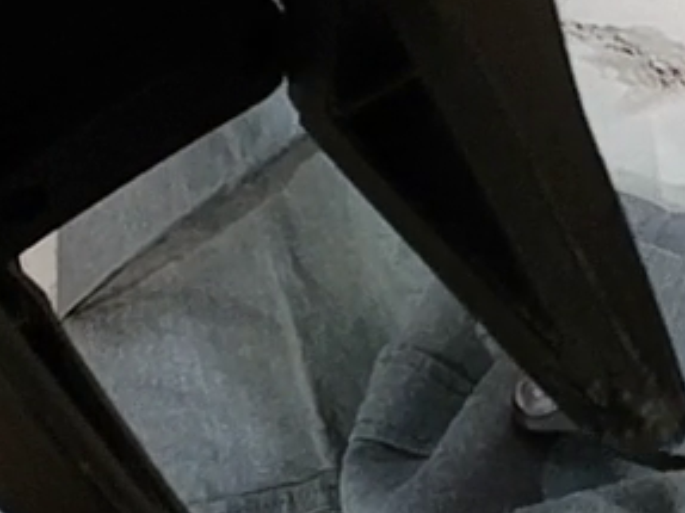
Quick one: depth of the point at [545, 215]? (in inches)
2.8
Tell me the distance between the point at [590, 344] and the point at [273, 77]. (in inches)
2.7
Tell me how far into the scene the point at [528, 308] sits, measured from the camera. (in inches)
3.5
